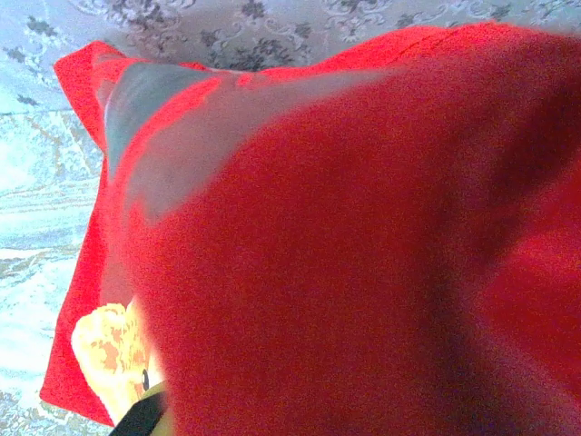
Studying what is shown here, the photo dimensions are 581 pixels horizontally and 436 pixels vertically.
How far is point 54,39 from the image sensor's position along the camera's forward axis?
0.200 m

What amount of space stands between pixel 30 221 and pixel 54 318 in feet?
0.237

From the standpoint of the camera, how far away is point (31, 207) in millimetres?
253

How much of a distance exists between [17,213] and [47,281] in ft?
0.185

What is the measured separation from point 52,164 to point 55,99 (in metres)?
0.047

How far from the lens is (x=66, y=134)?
264 millimetres

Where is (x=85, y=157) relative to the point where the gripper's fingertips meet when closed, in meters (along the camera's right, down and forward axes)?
(-0.153, -0.080, 0.167)

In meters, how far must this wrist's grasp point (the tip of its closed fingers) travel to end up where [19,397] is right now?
0.236

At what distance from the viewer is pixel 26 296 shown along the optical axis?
240 mm

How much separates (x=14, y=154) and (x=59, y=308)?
0.399 feet

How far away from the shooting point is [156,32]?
0.656 ft

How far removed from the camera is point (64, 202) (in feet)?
0.832

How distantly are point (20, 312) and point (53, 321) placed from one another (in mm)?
24

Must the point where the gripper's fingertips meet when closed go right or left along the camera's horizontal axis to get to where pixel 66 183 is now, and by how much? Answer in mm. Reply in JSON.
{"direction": "left", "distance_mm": 165}

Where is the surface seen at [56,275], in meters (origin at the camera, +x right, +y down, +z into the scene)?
(-0.162, 0.040, 0.243)

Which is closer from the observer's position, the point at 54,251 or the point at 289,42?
the point at 289,42

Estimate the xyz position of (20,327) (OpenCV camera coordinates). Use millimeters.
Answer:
(-183, 73, 236)

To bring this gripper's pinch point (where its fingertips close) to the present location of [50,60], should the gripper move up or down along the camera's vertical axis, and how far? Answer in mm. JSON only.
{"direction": "up", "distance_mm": 133}

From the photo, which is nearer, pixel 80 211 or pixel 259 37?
pixel 259 37

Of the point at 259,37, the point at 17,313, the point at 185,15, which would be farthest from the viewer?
the point at 17,313

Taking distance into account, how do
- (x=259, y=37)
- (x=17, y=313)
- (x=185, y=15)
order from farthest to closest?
(x=17, y=313), (x=259, y=37), (x=185, y=15)

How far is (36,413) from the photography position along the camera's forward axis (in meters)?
0.225

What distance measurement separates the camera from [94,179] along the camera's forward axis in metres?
0.256

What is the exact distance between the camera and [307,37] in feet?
0.699

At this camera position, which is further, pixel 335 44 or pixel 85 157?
pixel 85 157

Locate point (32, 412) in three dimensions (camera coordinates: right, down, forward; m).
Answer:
(-0.166, 0.124, 0.225)

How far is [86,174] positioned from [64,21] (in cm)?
10.5
